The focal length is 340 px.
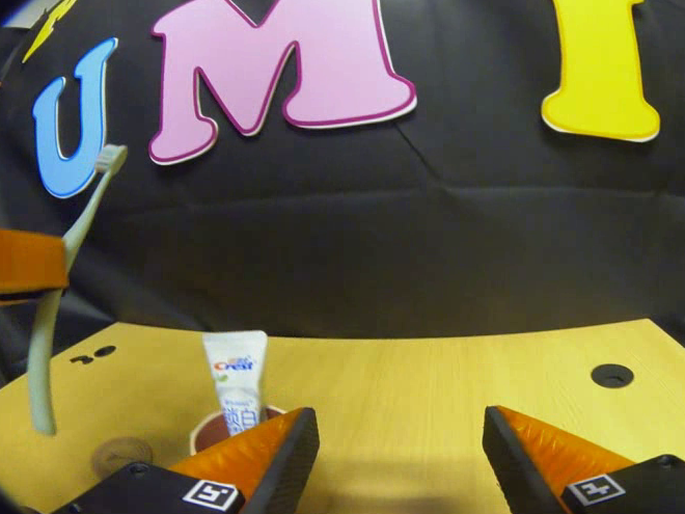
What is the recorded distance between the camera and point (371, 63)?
1.013 ft

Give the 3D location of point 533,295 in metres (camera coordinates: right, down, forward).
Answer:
(0.250, 0.057, 0.385)

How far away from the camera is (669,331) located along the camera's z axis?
0.33 metres

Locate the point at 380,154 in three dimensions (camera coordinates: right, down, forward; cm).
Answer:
(3.9, -12.9, 35.2)

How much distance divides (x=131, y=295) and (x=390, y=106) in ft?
2.07

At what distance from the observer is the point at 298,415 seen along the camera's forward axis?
0.13 meters

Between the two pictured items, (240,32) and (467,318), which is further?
(467,318)

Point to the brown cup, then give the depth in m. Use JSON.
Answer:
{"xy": [216, 425], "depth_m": 0.201}

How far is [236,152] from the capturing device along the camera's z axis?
1.262ft

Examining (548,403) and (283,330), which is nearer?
(548,403)

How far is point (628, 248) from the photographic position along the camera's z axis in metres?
0.31

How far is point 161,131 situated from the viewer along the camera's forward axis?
38.6 centimetres

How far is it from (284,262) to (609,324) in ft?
1.59

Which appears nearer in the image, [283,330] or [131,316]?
[283,330]

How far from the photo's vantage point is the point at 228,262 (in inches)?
18.63

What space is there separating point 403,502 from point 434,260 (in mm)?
306

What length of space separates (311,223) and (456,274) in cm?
19.4

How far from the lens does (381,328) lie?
1.549 ft

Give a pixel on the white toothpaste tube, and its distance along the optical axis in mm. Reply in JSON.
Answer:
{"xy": [236, 380], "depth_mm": 201}
